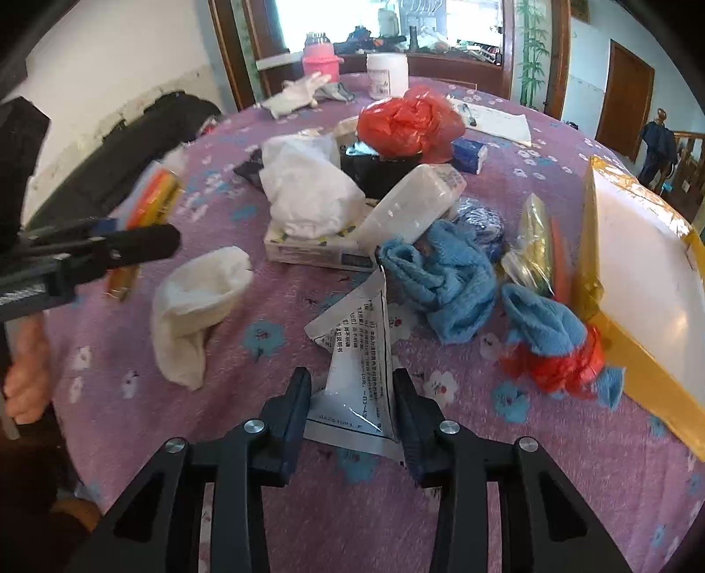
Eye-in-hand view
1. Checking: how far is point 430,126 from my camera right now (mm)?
130 mm
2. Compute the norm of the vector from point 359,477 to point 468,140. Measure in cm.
31.9 cm
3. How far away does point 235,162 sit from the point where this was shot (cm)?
31.7 cm
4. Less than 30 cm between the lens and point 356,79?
no
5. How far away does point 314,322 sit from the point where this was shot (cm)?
13.8 cm
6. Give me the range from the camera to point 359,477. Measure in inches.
4.1 in
